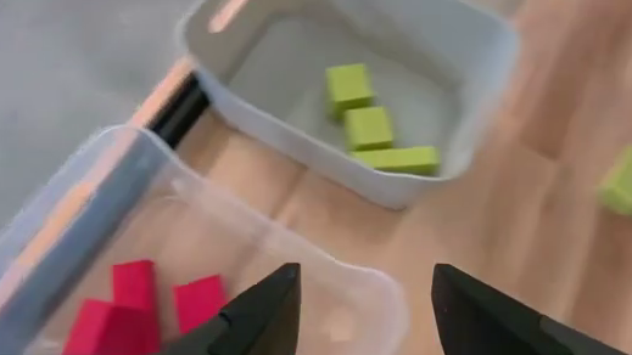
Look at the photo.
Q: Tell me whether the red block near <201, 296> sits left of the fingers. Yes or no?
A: Yes.
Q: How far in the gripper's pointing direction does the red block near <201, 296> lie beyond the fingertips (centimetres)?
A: 12.3 centimeters.
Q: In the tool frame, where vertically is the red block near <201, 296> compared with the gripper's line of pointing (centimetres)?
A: Down 8.0 centimeters.
